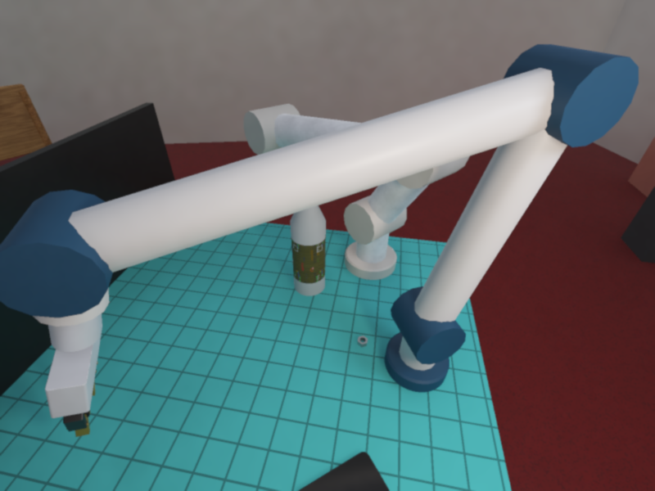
**Not the pixel distance, the real one: how far is the bottle seen at (309, 250) from pixel (461, 401)? Use millimeters.**
403 millimetres

**Not the pixel distance, the real one: how far is pixel (448, 147) from pixel (375, 272)? Use millimeters.**
513 millimetres

**Not the pixel distance, the real one: how far is pixel (83, 349) from pixel (355, 164)? Use millimeters.**
374 millimetres

**Not the pixel distance, the real one: how far is pixel (282, 405) from pixel (397, 289)? Use millimeters.**
385 millimetres

**Ranking the bottle seen at (309, 250) and pixel (83, 349) by distance from the camera, which comes out farther?**
the bottle seen at (309, 250)

**What depth would a depth sensor at the camera report for pixel (461, 401)? Use millimeters.**
605 millimetres

**What's the depth to pixel (355, 164)? Use millimeters.**
337 millimetres

**Say the depth of pixel (397, 289). Use millimeters.**
829 millimetres

